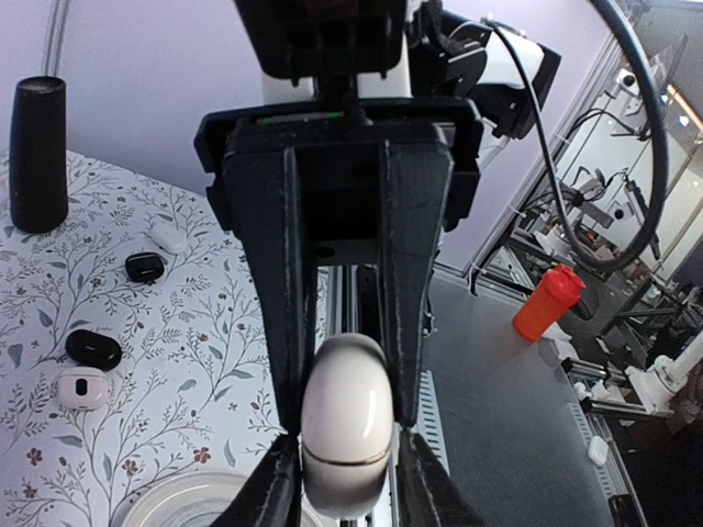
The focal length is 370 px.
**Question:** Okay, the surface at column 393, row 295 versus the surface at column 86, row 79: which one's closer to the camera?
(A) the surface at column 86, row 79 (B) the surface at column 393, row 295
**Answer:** (B)

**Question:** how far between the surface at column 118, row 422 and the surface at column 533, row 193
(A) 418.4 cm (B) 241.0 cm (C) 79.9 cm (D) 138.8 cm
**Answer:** (C)

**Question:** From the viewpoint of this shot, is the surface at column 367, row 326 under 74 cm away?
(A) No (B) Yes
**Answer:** (B)

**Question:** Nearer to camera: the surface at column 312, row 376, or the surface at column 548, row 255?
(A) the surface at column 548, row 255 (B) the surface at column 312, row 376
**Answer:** (B)

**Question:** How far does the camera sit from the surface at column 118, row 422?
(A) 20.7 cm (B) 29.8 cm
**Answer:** (B)

